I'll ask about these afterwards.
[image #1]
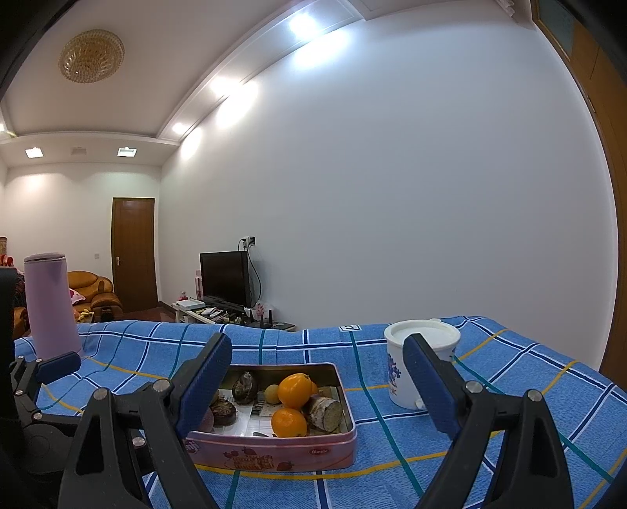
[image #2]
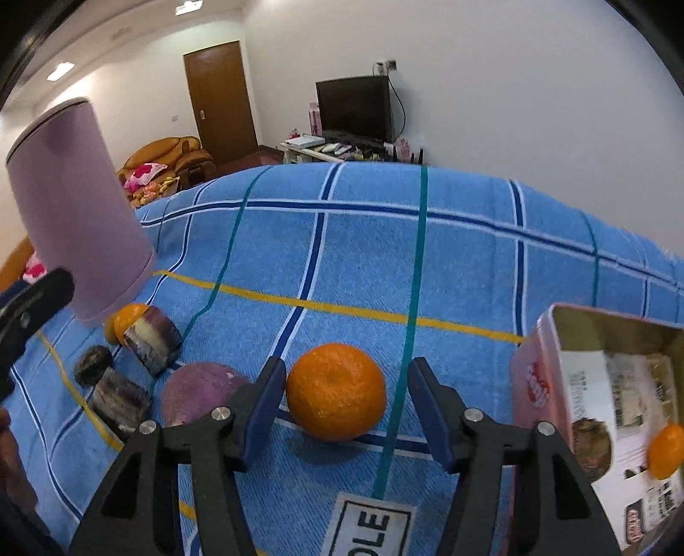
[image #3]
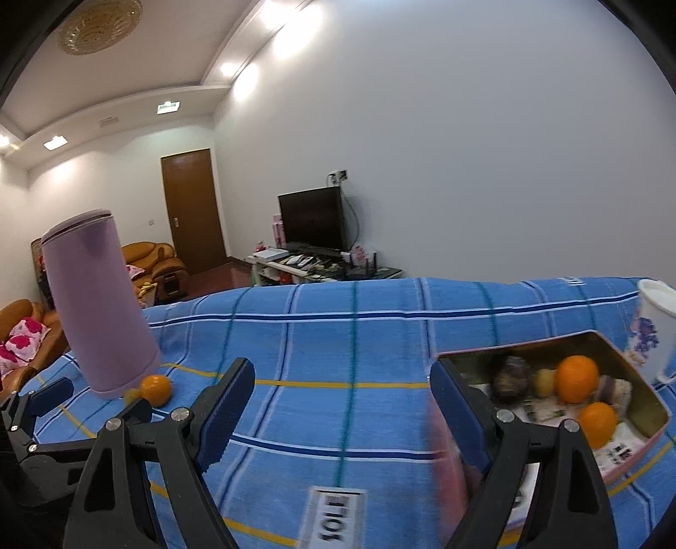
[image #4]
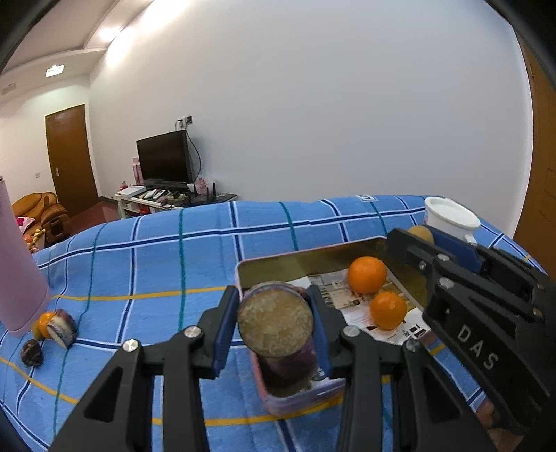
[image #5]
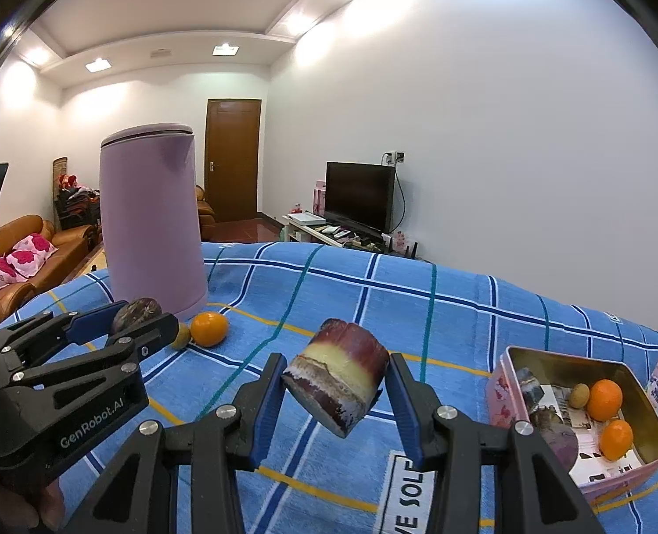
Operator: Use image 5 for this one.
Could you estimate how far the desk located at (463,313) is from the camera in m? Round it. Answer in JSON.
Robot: {"estimate_m": 0.3}
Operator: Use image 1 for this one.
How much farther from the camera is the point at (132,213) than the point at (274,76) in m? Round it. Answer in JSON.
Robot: {"estimate_m": 1.7}
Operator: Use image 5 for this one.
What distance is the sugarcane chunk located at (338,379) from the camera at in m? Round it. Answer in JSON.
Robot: {"estimate_m": 0.1}
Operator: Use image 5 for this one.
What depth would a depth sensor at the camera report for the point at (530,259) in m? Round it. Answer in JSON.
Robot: {"estimate_m": 1.0}
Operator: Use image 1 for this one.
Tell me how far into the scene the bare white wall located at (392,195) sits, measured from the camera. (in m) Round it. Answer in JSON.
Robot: {"estimate_m": 1.2}
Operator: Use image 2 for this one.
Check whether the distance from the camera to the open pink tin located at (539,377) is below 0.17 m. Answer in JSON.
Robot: {"estimate": true}
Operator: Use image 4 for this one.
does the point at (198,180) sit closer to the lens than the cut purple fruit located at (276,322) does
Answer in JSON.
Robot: {"estimate": false}
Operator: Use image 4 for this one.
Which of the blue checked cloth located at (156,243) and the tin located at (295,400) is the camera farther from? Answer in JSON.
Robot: {"estimate": "blue checked cloth"}
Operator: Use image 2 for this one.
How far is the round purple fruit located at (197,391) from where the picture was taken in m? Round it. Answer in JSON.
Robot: {"estimate_m": 0.1}
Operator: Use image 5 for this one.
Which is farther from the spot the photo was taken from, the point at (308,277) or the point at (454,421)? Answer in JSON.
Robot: {"estimate": "point at (308,277)"}
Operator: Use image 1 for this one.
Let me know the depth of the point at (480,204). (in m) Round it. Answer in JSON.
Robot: {"estimate_m": 0.9}
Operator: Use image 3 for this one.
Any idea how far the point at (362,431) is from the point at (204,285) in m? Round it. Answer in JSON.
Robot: {"estimate_m": 3.6}
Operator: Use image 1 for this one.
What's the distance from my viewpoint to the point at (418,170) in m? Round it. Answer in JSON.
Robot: {"estimate_m": 1.1}
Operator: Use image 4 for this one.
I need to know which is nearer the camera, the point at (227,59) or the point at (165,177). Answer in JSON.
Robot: {"estimate": "point at (227,59)"}
